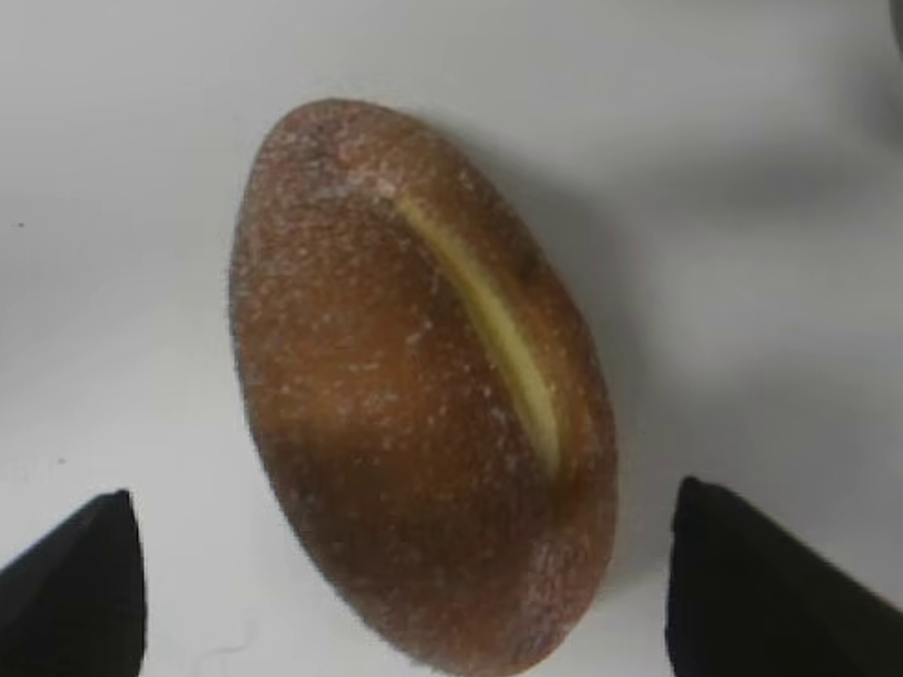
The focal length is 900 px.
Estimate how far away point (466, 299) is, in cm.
14.5
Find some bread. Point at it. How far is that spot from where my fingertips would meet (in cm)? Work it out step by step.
Where the fingertips would meet: pixel (405, 550), depth ≈ 12.1 cm
Bread: pixel (429, 408), depth ≈ 14.2 cm
Ahead = object depth - fingertip depth = 14.2 - 12.1 = 2.1 cm
Right of the fingertips ≈ 0.4 cm
Down from the fingertips ≈ -1.8 cm
Distance = √(ahead² + right² + down²) = √(2.1² + 0.4² + (-1.8)²) = 2.8 cm
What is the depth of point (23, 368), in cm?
20.9
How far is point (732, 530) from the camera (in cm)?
10.3
